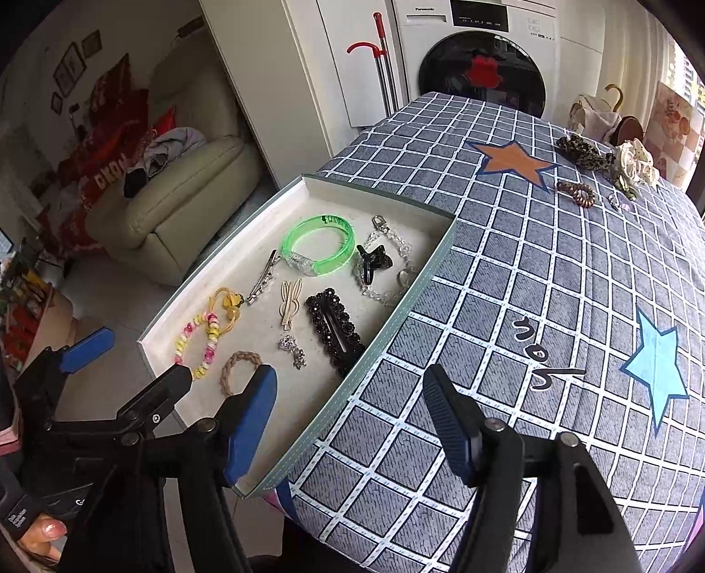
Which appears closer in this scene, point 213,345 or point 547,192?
point 213,345

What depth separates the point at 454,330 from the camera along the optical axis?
0.216 meters

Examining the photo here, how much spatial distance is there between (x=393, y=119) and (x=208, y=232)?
88.7 centimetres

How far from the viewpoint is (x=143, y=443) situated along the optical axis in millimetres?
58

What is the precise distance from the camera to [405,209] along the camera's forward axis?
0.279 m

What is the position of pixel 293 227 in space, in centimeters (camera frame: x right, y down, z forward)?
(-7.1, -7.2, 32.9)

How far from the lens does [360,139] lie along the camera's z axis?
0.439m

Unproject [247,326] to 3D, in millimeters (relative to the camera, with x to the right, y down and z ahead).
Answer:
(-101, 38, 254)

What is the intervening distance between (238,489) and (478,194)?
38.3cm

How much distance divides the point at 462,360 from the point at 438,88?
1029 mm

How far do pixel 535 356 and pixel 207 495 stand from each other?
0.763 feet

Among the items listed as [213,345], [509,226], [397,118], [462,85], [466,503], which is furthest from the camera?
[462,85]

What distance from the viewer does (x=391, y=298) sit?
0.788 feet

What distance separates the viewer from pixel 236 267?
12.21 inches

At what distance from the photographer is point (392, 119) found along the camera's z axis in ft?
1.566

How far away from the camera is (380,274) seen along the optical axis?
0.847 feet

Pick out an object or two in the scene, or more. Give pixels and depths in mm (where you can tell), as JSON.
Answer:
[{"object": "shallow white tray", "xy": [230, 244], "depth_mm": 298}, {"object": "checked cloth", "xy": [560, 285], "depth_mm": 216}, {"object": "brown braided hair tie", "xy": [239, 369]}, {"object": "small silver earring", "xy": [293, 345], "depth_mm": 232}]

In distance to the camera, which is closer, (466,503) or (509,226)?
(466,503)
